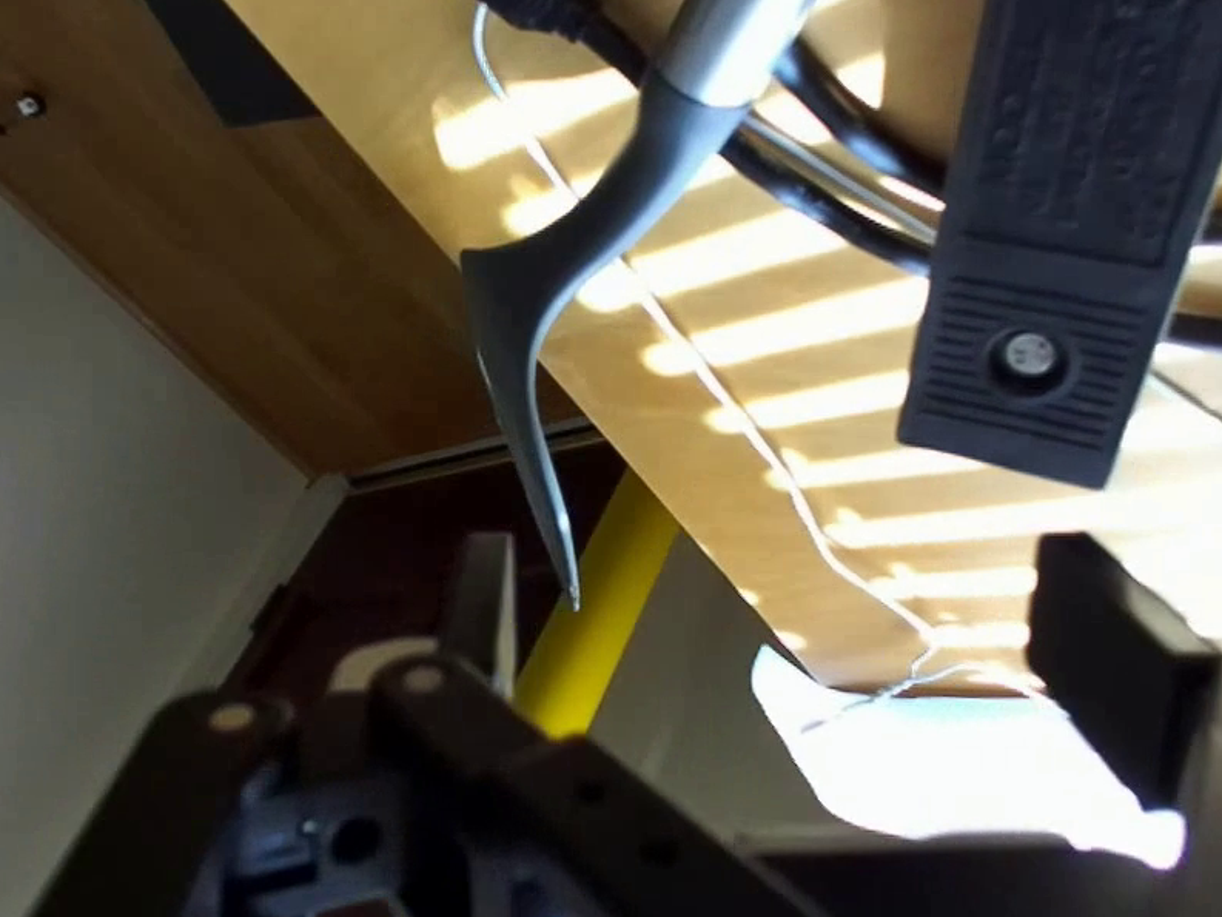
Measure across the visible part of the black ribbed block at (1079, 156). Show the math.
Actual size ~ 3.7 cm
Edge pixels: (960, 127), (1214, 189)
Size in the image = sqrt((1214 - 960)**2 + (189 - 127)**2) = 261 px
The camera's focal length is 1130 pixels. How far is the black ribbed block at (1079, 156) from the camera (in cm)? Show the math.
Distance = focal length * actual size / size in the image = 1130 * 3.7 / 261 = 16.0 cm
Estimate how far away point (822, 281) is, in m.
0.287
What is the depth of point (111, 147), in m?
1.630
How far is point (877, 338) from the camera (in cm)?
29.4
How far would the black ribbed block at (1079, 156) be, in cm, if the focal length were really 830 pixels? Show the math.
Distance = focal length * actual size / size in the image = 830 * 3.7 / 261 = 11.8 cm
